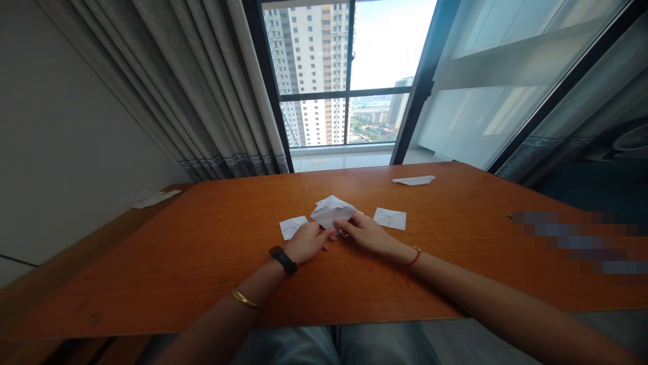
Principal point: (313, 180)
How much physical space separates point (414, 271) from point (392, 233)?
128 mm

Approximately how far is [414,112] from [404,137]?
22.9 centimetres

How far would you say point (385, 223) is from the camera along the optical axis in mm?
389

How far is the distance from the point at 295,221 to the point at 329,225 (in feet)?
0.402

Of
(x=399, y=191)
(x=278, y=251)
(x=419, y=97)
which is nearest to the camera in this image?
(x=278, y=251)

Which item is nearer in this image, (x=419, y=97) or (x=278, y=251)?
(x=278, y=251)

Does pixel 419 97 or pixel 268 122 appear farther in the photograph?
pixel 419 97

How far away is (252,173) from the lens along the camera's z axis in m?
1.217

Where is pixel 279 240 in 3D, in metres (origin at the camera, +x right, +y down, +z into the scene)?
(-0.083, 0.192, 0.379)

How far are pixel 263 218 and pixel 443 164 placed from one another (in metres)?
0.792

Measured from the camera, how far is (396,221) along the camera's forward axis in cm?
39.0

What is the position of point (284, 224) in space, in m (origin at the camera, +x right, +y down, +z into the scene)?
(-0.080, 0.158, 0.422)

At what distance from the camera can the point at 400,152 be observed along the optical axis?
1289 mm

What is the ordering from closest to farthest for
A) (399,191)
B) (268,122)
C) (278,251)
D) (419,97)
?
(278,251), (399,191), (268,122), (419,97)

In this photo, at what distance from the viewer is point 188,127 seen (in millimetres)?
872

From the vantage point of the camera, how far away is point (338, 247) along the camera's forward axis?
34.5cm

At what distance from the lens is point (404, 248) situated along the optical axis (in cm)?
25.9

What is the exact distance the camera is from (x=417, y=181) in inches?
22.00

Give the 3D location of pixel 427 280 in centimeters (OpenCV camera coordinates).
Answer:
(17.6, 20.3, 24.0)

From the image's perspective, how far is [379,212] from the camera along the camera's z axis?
0.423 metres

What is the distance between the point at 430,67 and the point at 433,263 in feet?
4.085

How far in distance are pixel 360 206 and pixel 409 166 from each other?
40.6cm
